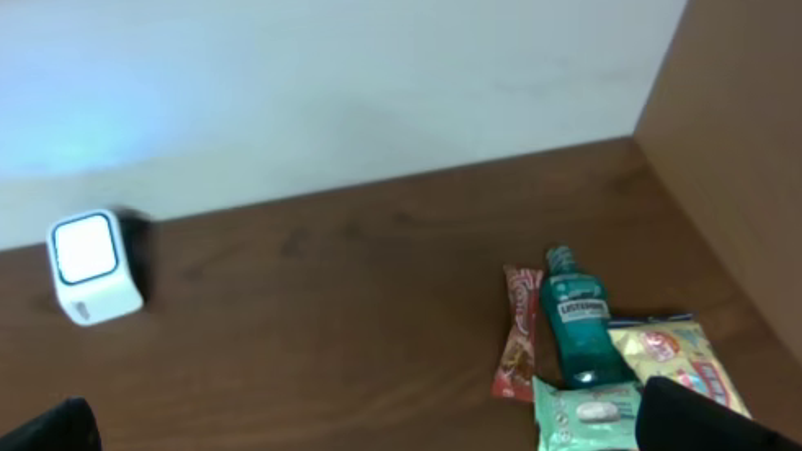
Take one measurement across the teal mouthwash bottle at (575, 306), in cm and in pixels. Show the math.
True size ≈ 17.6 cm
Opposite edges: (557, 247), (600, 384)
Size in pixels = sqrt((600 - 557)^2 + (384 - 247)^2) = 144 px
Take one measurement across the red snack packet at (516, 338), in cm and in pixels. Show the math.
True size ≈ 16.3 cm
Opposite edges: (511, 398), (523, 268)
Size in pixels = sqrt((523 - 511)^2 + (398 - 268)^2) = 131 px
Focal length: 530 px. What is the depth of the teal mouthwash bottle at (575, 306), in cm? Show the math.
Distance = focal length * true size / size in pixels = 530 * 17.6 / 144 = 64.8 cm
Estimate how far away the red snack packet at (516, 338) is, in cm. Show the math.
Distance = focal length * true size / size in pixels = 530 * 16.3 / 131 = 65.9 cm
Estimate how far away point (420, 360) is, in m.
0.63
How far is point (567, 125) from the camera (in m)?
0.78
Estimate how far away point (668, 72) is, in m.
0.70
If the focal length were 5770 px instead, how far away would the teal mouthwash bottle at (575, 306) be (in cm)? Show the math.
Distance = focal length * true size / size in pixels = 5770 * 17.6 / 144 = 705.2 cm
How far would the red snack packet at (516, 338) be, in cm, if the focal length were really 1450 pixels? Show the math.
Distance = focal length * true size / size in pixels = 1450 * 16.3 / 131 = 180.4 cm
